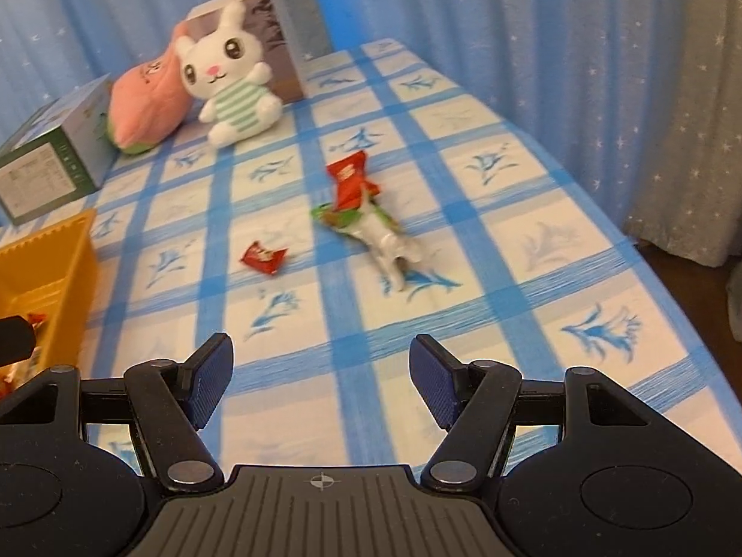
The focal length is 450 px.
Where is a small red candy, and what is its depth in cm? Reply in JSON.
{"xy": [264, 256], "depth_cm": 40.5}
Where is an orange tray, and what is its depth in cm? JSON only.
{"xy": [41, 253], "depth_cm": 48.8}
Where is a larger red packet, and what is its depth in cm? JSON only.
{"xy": [351, 178], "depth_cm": 44.3}
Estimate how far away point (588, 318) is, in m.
0.28
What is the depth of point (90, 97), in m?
0.70
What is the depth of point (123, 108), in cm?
65.6
